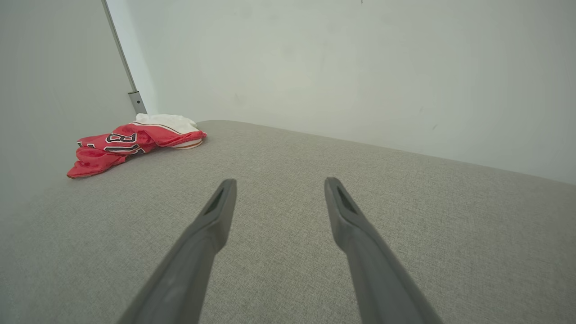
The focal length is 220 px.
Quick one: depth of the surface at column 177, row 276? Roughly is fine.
around 63 millimetres
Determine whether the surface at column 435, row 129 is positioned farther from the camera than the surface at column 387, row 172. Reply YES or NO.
YES
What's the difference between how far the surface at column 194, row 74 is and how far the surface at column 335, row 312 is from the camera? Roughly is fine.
around 647 millimetres
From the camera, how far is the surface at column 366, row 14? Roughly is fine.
around 448 millimetres
